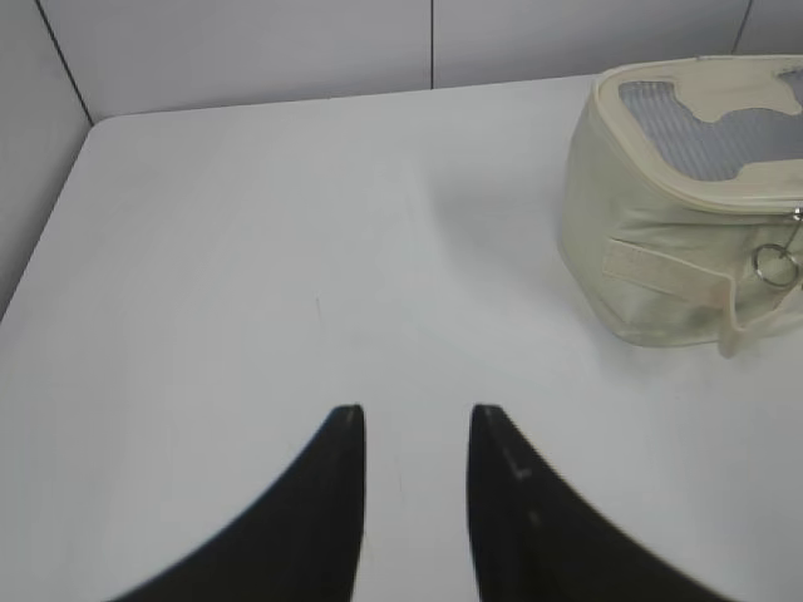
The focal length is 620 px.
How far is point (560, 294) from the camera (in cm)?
49.7
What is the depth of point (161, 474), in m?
0.399
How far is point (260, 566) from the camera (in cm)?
6.8
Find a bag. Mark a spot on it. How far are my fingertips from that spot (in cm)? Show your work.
Where the fingertips would meet: pixel (415, 462), depth ≈ 12.0 cm
Bag: pixel (681, 243), depth ≈ 39.3 cm
Ahead = object depth - fingertip depth = 39.3 - 12.0 = 27.3 cm
Right of the fingertips ≈ 17.4 cm
Down from the fingertips ≈ -5.9 cm
Distance = √(ahead² + right² + down²) = √(27.3² + 17.4² + (-5.9)²) = 32.9 cm
